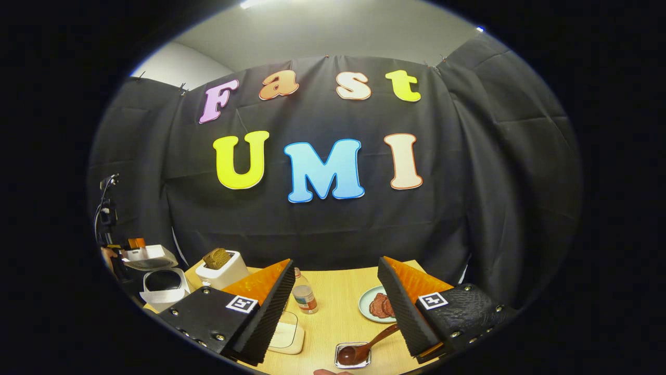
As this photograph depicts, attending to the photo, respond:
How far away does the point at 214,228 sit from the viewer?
73.7cm

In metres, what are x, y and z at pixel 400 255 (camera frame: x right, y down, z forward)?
(0.335, 0.367, 0.736)

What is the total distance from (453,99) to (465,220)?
2.739 ft

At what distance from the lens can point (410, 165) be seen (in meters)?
0.742

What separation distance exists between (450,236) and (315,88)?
1151 millimetres

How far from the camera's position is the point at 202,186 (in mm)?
710

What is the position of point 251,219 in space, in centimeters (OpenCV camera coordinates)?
(-41.1, 16.1, 75.1)

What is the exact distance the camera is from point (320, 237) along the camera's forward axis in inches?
29.80

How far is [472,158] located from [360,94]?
71.5 centimetres

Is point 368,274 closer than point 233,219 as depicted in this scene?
Yes

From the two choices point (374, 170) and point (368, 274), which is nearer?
point (368, 274)

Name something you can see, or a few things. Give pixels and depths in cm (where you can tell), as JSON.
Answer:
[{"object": "wooden spoon", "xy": [364, 349]}, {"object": "toaster", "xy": [221, 271], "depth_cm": 40.9}, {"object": "plate", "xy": [366, 307], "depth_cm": 40.3}, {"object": "desk", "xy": [338, 317]}]

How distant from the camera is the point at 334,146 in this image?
75.0 cm

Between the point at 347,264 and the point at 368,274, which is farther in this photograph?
the point at 347,264

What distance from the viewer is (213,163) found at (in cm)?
71.7

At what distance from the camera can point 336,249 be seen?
756 mm

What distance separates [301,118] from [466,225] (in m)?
1.065

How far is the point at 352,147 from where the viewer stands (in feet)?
2.461
